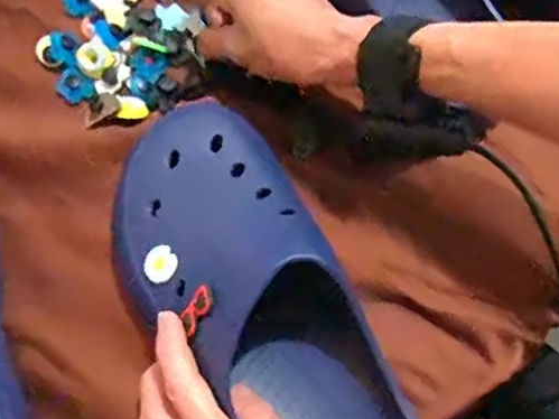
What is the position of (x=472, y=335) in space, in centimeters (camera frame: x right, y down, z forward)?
(12.2, 8.0, 40.2)

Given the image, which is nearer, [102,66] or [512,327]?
[512,327]

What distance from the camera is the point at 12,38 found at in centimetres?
51.1

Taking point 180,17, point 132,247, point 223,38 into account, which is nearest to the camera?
point 132,247

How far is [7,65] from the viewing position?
19.93 inches

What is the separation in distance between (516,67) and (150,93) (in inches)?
10.18

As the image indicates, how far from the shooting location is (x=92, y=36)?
1.610ft

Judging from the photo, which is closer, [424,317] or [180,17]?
[424,317]

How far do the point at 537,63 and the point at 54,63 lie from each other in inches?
13.12

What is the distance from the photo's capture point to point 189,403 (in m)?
0.34

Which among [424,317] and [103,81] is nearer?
[424,317]

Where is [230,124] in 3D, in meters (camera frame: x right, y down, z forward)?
(-0.028, -0.050, 0.409)

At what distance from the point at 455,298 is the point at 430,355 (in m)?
0.04

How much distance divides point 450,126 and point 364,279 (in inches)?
4.29

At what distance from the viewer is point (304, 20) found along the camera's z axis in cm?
38.8

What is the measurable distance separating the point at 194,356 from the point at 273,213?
8.9 cm

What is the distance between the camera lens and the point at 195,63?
0.48 m

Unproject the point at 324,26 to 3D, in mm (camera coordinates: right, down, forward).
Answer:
(27, -103, 381)

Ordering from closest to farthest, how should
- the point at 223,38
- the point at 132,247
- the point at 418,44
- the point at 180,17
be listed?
the point at 418,44
the point at 132,247
the point at 223,38
the point at 180,17

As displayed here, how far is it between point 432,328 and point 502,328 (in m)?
0.04

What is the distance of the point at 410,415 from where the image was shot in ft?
1.16

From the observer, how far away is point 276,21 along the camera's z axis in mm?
396

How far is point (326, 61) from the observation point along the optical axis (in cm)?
38.2
